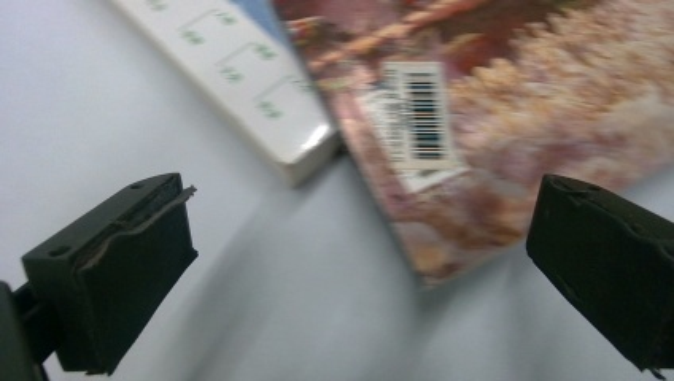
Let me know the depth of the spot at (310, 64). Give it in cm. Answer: ~11.8 cm
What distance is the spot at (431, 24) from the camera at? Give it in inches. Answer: ~4.9 in
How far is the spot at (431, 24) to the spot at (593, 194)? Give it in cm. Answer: ~8.2 cm
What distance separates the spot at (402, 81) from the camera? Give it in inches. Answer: ~4.6 in
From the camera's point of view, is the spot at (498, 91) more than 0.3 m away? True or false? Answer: False
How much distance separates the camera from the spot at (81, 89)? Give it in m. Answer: ~0.139 m
